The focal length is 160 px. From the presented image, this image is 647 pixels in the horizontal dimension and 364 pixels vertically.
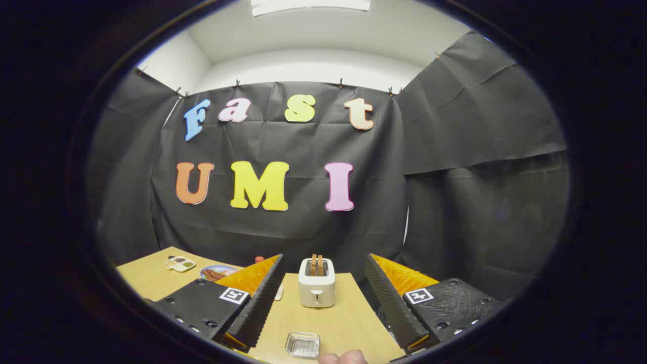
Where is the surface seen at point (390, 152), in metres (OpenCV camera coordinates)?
(0.387, -0.233, 0.945)

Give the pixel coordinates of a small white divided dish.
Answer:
(179, 263)

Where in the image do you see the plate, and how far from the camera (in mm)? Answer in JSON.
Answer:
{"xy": [218, 273], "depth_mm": 515}

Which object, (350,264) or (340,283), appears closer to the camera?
(340,283)

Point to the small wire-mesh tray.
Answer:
(302, 345)

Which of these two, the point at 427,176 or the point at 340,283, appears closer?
the point at 340,283

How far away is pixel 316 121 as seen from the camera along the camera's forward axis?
3.119 ft

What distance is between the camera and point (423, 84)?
64.8 centimetres

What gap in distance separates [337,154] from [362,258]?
72.0 cm

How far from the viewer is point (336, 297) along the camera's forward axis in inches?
19.83

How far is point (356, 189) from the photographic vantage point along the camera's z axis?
0.92 m

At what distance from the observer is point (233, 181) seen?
0.84 m

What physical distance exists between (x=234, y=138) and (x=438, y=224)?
1.26 m

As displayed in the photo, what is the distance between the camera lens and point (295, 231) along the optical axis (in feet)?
2.79

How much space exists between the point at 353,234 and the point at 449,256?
55.9cm

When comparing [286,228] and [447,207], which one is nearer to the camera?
[447,207]

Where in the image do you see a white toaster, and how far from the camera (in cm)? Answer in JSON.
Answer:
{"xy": [316, 281], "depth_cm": 42.3}

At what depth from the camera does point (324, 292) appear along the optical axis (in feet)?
1.33

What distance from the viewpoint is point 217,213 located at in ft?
2.60

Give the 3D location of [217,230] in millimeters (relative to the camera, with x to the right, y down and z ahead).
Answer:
(-672, 313, 777)

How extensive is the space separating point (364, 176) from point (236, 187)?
74.9 centimetres
